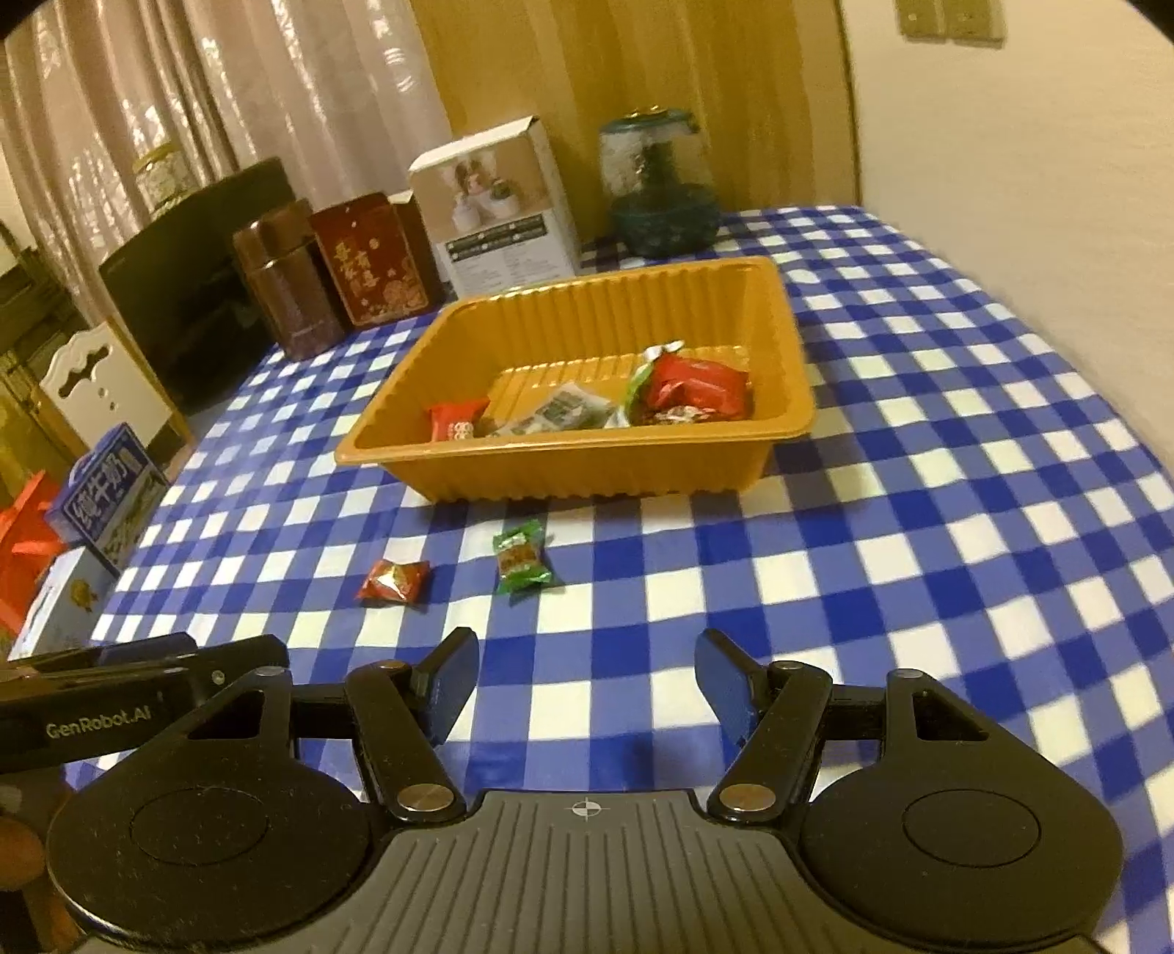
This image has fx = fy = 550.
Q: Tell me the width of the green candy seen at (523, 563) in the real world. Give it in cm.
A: ~2.4 cm
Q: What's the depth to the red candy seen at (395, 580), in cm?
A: ~29.0 cm
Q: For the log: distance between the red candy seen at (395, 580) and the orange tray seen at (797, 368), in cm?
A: ~24.2 cm
